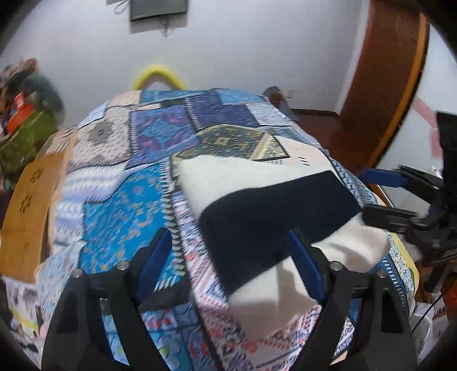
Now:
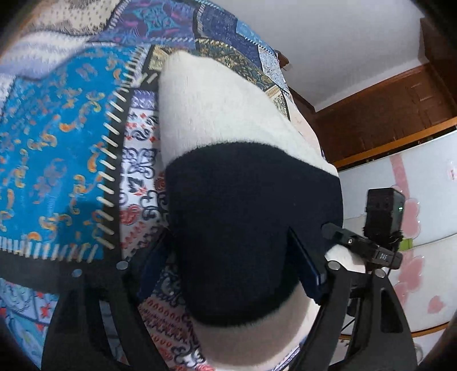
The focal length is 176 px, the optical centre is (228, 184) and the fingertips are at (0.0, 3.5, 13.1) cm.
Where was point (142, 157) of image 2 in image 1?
[190, 226]
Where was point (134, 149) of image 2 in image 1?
[184, 224]
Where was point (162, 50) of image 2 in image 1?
[178, 157]
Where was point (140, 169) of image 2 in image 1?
[192, 232]
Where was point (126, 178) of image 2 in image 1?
[185, 239]
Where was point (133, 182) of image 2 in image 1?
[189, 240]
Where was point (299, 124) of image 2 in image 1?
[296, 150]
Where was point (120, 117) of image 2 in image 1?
[170, 210]
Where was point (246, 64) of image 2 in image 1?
[237, 133]
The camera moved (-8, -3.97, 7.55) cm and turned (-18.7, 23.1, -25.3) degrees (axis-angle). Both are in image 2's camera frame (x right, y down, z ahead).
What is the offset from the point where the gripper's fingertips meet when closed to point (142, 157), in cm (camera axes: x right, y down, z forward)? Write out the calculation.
In image 1: (190, 226)
Lens distortion: too large to triangulate
Depth ≈ 12.6 cm
Right of the camera ≈ -6.8 cm
Down from the camera ≈ -2.1 cm
Offset = (right, down, depth) - fingertips = (-6.8, -2.1, 12.6) - (0.0, 3.5, 13.1) = (-6.8, -5.6, -0.5) cm
Would closing now pinch that exact spot? no
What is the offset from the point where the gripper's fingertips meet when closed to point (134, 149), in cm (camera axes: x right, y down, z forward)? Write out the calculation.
In image 1: (184, 224)
Lens distortion: too large to triangulate
Depth ≈ 12.3 cm
Right of the camera ≈ -7.5 cm
Down from the camera ≈ -2.8 cm
Offset = (right, down, depth) - fingertips = (-7.5, -2.8, 12.3) - (0.0, 3.5, 13.1) = (-7.5, -6.3, -0.8) cm
Would closing now pinch that exact spot? no
